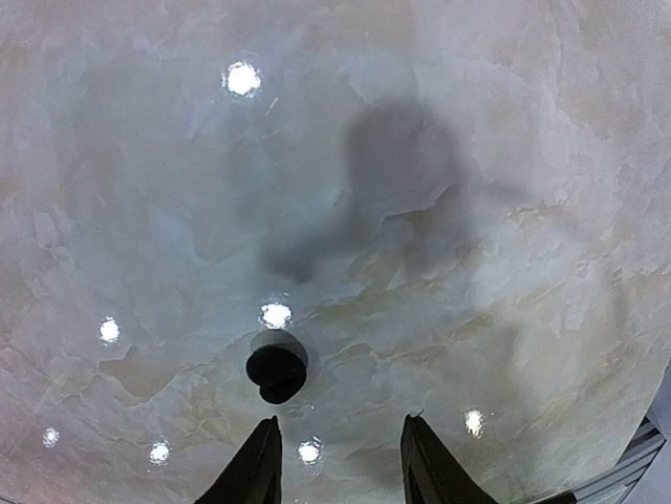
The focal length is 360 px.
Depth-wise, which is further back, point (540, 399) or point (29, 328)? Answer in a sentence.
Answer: Point (540, 399) is deeper.
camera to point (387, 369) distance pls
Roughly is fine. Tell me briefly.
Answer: Approximately 150 mm.
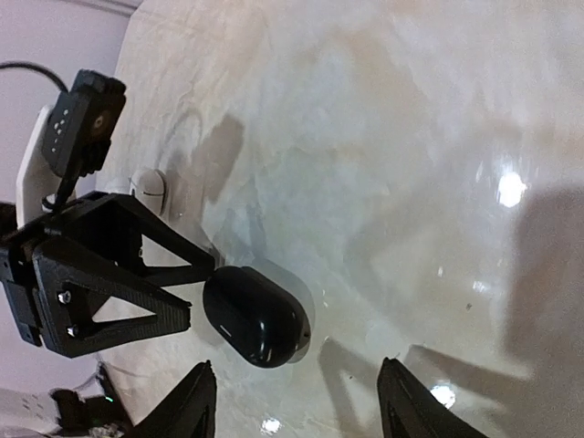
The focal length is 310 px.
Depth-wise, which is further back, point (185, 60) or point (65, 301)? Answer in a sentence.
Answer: Point (185, 60) is deeper.
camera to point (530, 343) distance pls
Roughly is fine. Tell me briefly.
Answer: Approximately 75 mm.
